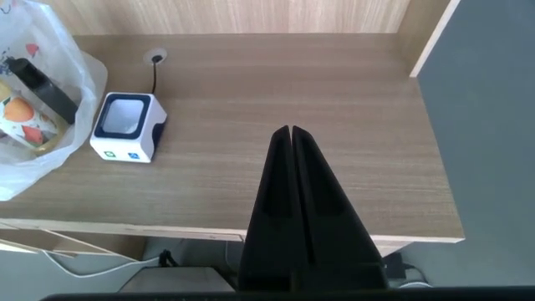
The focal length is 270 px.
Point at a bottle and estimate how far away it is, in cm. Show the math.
Pixel: (27, 124)
Endpoints: (11, 136), (32, 107)
Apparent size = √((32 − 11)² + (136 − 107)²) = 36 px
True size ≈ 6.3 cm
Distance = focal length × true size / apparent size = 270 × 6.3 / 36 = 47.2 cm
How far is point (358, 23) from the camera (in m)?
0.63
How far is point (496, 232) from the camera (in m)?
1.10
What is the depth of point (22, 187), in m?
0.43
